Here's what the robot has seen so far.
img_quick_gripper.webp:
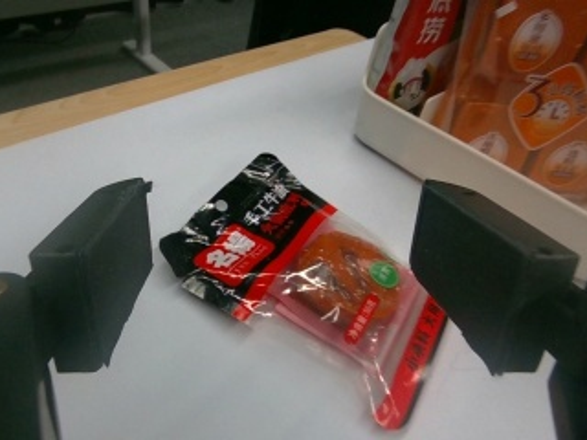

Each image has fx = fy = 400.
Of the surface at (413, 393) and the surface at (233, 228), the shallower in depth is the surface at (413, 393).
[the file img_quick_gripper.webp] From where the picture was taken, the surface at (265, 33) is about 1431 mm away.
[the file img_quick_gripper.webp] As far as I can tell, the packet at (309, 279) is 221 mm from the camera.
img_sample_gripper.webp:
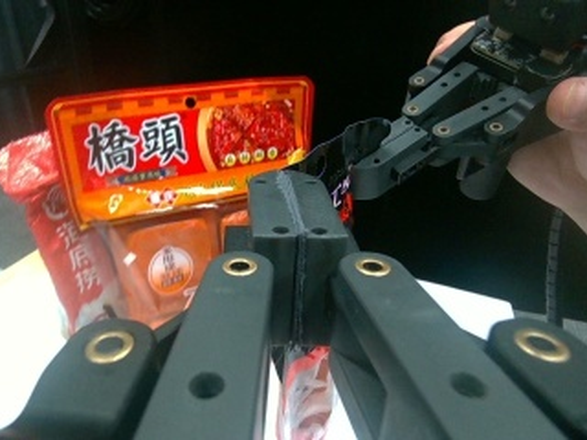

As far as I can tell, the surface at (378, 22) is 903 mm from the camera.
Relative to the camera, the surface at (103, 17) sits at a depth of 1157 mm.
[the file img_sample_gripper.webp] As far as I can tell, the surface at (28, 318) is 378 mm from the camera.
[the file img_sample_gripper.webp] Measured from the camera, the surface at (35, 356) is 339 mm away.
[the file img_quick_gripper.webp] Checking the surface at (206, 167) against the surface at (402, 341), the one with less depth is the surface at (402, 341).
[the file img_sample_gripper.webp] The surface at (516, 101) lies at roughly 194 mm from the camera.
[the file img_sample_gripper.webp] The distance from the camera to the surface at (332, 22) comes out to 938 mm.
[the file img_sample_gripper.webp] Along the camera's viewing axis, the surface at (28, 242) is 1602 mm out.
